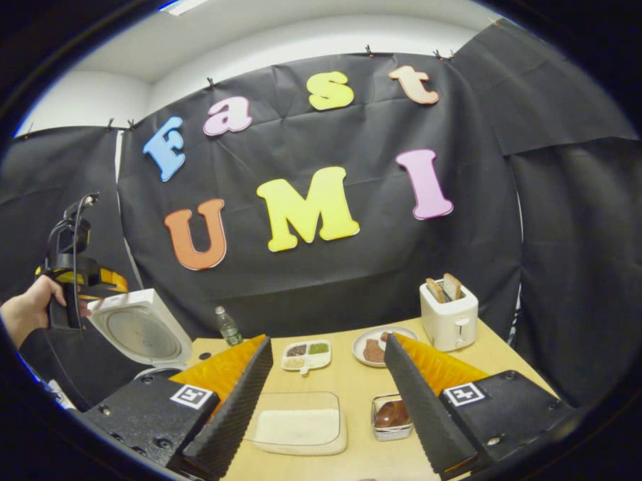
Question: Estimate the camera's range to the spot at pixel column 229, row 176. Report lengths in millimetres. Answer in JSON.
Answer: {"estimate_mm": 864}

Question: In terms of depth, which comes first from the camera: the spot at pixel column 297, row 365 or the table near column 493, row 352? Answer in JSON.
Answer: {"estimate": "table near column 493, row 352"}

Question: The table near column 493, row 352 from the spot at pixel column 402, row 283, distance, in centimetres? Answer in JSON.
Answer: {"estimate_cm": 46.8}

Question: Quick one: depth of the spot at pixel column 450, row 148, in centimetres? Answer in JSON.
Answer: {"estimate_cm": 76.7}

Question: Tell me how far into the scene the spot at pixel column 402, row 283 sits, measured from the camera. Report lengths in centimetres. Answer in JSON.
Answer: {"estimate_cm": 81.9}

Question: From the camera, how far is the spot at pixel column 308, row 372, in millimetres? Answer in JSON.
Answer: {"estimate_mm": 548}

